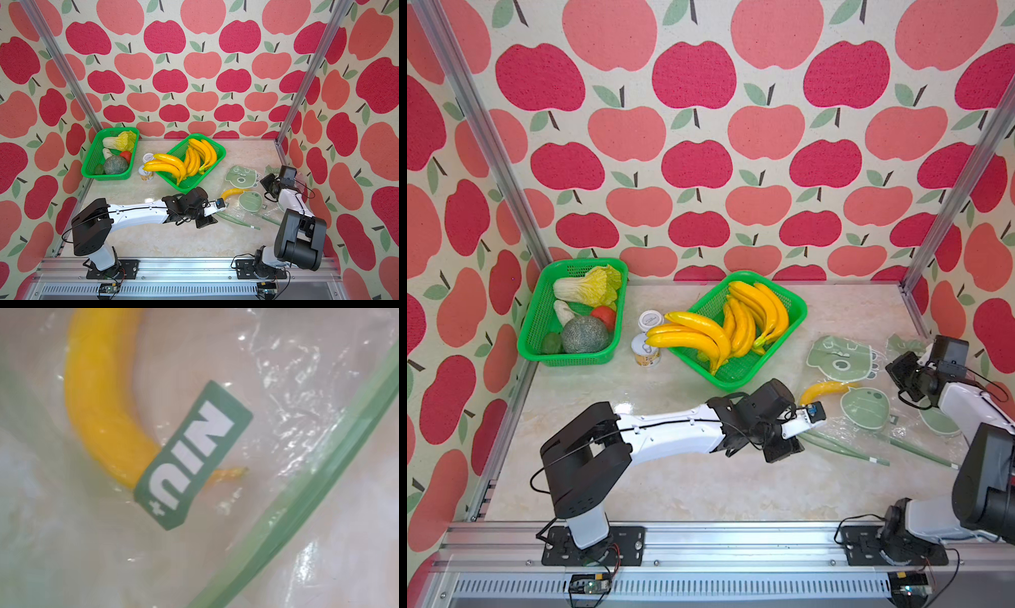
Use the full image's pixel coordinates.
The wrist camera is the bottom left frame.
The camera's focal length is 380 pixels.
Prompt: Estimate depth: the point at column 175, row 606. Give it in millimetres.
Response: 213

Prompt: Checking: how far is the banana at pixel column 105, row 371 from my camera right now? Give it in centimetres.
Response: 23.6

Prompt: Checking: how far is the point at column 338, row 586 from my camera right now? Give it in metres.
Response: 0.190

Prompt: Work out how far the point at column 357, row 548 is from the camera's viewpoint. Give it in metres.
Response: 0.192

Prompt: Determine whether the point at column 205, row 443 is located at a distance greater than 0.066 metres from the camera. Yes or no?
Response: Yes.

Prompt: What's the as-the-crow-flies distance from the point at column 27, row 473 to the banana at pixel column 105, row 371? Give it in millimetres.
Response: 78

